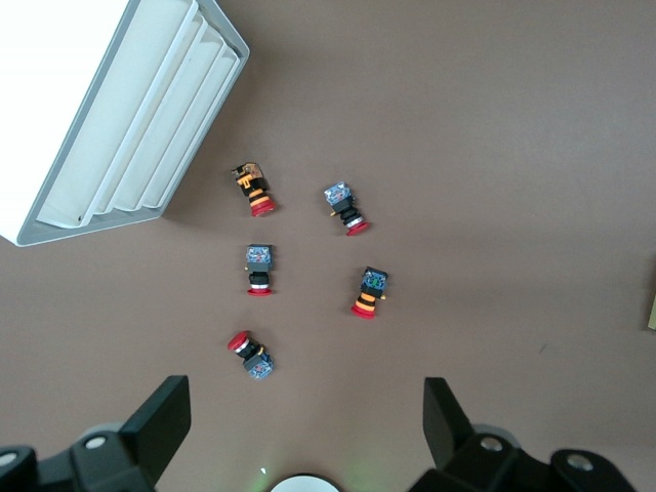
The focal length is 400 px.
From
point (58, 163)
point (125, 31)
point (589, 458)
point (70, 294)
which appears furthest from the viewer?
point (70, 294)

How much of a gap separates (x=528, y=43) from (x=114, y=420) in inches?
35.62

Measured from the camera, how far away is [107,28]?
12.23 inches

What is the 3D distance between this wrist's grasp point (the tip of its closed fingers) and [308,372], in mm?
525

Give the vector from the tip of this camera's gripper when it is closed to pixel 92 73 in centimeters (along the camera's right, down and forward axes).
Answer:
(-18.2, -20.5, 15.3)

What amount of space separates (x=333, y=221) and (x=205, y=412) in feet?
1.312

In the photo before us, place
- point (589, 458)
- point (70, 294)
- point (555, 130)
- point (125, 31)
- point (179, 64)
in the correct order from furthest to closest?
point (70, 294) → point (555, 130) → point (179, 64) → point (125, 31) → point (589, 458)

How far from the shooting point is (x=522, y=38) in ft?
1.860

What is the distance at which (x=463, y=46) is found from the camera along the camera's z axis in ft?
1.873

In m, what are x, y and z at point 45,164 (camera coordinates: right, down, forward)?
(-0.241, -0.073, 0.332)

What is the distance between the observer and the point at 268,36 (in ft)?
1.889

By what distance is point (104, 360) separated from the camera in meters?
0.674

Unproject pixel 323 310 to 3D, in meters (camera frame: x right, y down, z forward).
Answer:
(-0.013, 0.097, 0.648)

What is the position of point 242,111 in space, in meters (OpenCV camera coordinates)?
(-0.133, -0.209, 0.595)

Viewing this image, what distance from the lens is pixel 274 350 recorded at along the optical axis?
663 millimetres

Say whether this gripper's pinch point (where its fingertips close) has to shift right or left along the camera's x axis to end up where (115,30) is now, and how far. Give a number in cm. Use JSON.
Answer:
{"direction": "left", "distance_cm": 16.0}

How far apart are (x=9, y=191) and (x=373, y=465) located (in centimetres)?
66.2

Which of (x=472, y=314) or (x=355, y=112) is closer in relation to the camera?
(x=355, y=112)

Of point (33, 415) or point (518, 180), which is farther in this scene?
point (33, 415)

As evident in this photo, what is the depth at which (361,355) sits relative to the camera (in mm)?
660

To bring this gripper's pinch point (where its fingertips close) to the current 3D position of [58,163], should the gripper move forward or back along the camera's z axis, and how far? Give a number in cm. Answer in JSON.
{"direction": "forward", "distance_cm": 17.6}

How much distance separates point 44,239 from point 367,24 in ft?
1.619

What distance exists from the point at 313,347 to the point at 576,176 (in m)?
0.491

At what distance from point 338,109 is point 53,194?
38.5 cm

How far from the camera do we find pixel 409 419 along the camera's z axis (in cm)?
67.9

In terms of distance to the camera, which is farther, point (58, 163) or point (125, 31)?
point (58, 163)

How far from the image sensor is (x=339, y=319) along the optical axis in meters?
0.650
